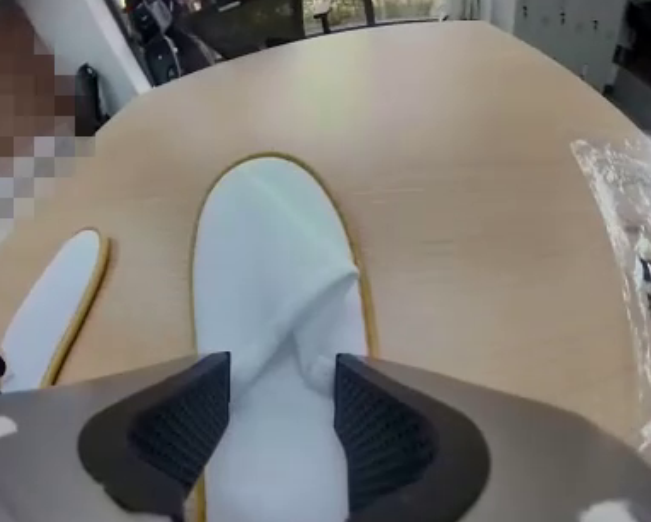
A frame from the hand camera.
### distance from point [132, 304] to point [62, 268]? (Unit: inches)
4.0 in

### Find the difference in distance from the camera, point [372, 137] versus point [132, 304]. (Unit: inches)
2.0 in

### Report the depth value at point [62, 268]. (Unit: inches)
6.2 in

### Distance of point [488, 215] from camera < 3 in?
No

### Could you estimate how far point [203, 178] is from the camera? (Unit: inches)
8.3 in

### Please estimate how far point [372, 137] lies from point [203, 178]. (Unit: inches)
6.2 in

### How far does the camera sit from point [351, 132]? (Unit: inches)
8.1 in

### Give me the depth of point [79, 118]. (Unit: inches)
79.5 in

